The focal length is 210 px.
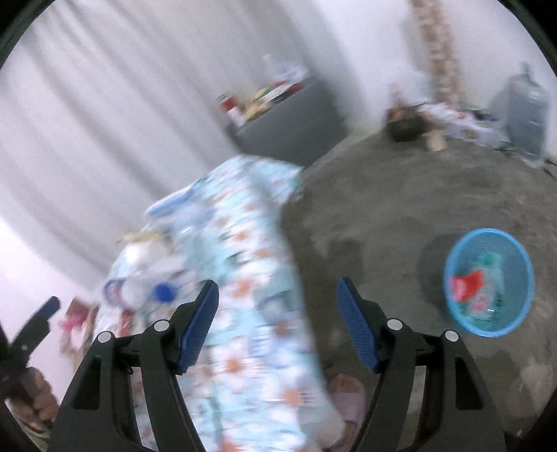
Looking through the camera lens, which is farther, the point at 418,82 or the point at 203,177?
the point at 418,82

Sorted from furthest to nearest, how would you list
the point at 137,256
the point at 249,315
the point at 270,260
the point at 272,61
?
the point at 272,61 → the point at 137,256 → the point at 270,260 → the point at 249,315

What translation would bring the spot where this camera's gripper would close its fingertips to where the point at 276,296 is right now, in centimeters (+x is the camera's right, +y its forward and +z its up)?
(0.0, 9.8, -3.5)

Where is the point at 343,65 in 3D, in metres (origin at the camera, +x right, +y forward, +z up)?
(0.354, 0.832, 0.859)

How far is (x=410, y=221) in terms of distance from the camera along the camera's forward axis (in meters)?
0.67

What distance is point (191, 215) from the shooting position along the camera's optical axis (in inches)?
14.91

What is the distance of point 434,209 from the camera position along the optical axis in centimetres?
63.7

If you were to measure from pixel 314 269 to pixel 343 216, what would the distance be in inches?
9.90

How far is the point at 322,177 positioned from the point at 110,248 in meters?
1.46

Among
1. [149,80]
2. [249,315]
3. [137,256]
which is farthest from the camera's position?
[149,80]

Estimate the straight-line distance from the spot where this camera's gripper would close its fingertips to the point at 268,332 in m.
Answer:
0.10

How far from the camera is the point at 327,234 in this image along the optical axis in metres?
0.85

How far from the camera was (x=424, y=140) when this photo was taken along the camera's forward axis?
32.64 inches

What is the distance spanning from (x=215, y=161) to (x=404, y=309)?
1157mm

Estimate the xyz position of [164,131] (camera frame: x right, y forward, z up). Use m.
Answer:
(-0.596, 0.951, 0.529)

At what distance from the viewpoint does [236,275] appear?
271mm

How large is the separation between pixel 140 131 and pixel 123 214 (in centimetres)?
54.6

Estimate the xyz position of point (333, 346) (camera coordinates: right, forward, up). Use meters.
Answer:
(0.181, 0.584, -0.362)

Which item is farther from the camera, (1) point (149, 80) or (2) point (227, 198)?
(1) point (149, 80)

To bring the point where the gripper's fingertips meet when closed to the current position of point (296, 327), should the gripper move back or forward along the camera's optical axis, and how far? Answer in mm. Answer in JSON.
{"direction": "forward", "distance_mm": 72}

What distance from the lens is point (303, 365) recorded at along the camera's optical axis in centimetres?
17.0

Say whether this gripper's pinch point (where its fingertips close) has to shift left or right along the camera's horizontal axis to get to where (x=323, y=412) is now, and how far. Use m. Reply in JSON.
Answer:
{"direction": "right", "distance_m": 0.043}

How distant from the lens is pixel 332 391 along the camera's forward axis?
0.46 m

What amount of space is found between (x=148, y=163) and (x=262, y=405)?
48.62 inches

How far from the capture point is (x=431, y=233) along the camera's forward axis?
1.977 feet

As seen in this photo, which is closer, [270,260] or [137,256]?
[270,260]

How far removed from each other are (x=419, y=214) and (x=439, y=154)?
0.38 m
